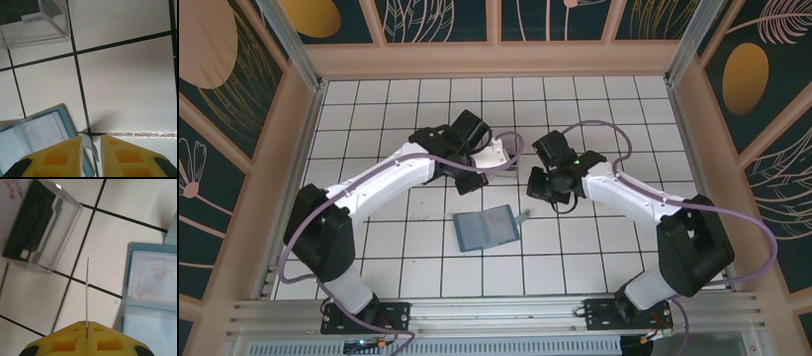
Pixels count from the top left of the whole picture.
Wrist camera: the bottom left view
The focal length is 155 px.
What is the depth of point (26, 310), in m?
0.236
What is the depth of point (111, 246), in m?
0.206
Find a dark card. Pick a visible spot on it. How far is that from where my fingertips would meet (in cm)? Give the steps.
Where the fingertips would meet: at (85, 329), depth ≈ 9.4 cm
Dark card: at (31, 218), depth ≈ 18.2 cm
Forward = object depth - fingertip depth = 18.2 - 9.4 = 8.8 cm
Right of the fingertips ≈ -6.3 cm
Down from the fingertips ≈ -10.0 cm
Straight-line distance = √(forward² + right² + down²) = √(8.8² + (-6.3)² + (-10.0)²) = 14.7 cm
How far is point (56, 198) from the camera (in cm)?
19.3
